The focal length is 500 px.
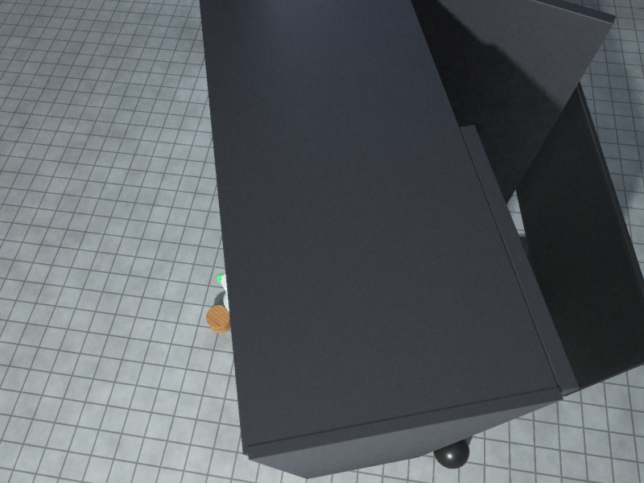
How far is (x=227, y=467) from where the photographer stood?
0.95 meters

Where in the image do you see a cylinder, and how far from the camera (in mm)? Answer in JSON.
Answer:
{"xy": [218, 319], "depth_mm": 1049}

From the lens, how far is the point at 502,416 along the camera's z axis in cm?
38.2

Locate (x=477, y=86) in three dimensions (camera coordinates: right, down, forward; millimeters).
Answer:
(201, -200, 640)

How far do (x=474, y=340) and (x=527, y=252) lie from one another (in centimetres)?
84.9

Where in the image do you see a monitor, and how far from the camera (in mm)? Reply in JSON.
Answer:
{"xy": [583, 249], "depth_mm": 819}

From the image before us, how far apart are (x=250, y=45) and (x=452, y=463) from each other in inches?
30.71

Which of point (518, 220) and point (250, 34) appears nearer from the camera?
point (250, 34)

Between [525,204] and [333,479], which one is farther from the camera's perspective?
[525,204]

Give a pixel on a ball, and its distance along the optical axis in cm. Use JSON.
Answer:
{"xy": [453, 455], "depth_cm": 89.4}

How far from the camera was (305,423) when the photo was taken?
1.103 feet

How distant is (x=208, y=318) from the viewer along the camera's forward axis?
1.05 meters

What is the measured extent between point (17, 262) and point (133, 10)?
0.86 m

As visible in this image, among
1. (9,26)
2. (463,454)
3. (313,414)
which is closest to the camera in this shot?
(313,414)

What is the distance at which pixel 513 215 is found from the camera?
1.18m

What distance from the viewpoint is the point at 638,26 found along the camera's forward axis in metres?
1.45

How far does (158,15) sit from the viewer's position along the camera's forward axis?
1528mm

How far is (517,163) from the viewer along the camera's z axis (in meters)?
0.72

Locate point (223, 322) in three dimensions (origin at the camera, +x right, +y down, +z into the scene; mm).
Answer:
(-207, 170, 1046)

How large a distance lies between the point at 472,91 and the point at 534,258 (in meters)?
0.50
